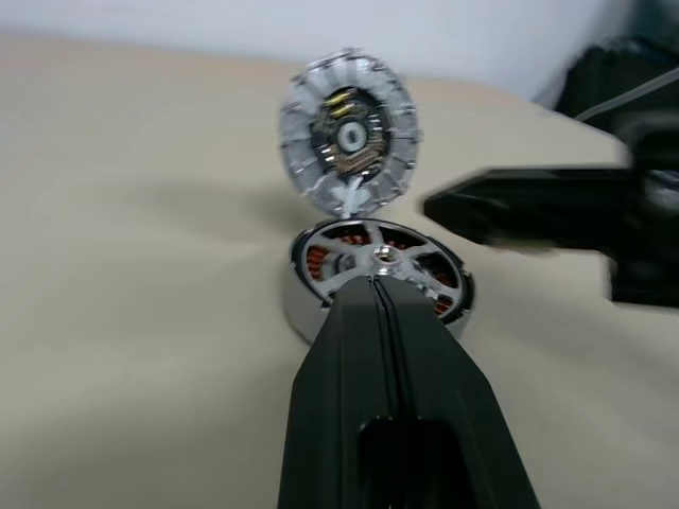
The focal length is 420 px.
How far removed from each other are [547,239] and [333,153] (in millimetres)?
124

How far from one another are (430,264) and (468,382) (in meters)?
0.15

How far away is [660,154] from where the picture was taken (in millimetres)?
119

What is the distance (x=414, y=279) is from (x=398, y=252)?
0.71 inches

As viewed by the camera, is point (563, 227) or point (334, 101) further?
point (334, 101)

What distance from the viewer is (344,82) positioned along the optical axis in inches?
8.87

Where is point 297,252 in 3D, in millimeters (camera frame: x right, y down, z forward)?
(-19, -4, 199)

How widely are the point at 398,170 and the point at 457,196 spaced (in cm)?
9.4

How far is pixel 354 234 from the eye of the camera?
0.23 m

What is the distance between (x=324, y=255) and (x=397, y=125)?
98 millimetres

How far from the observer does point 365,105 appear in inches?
9.35

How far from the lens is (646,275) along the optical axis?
137 mm

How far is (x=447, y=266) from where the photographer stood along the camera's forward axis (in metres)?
0.22

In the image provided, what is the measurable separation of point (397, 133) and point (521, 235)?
118 millimetres

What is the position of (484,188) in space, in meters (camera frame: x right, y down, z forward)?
(0.054, -0.027, 0.156)

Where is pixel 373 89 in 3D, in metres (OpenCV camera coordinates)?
(0.020, -0.097, 0.235)

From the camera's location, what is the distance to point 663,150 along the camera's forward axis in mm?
118

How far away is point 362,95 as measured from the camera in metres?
0.23

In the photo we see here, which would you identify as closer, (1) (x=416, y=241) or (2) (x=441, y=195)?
(2) (x=441, y=195)

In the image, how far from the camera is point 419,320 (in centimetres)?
7.5

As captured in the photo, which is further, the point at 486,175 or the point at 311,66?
the point at 311,66
